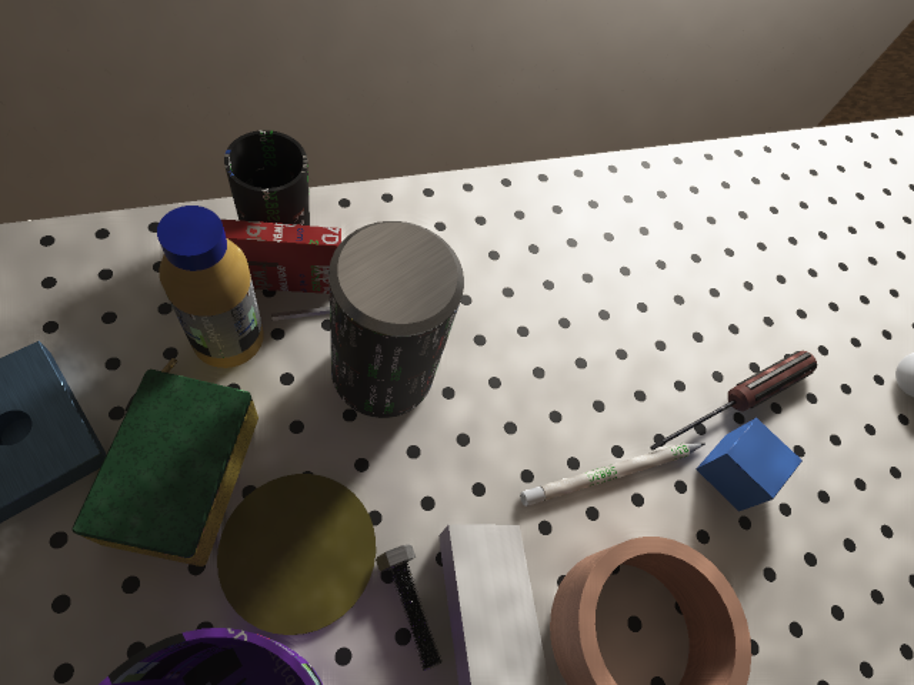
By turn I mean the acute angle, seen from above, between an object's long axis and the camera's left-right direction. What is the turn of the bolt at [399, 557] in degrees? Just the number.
68

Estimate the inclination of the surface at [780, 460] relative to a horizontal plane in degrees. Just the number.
0

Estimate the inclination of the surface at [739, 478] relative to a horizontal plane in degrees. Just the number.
89

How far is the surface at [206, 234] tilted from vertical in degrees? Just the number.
90

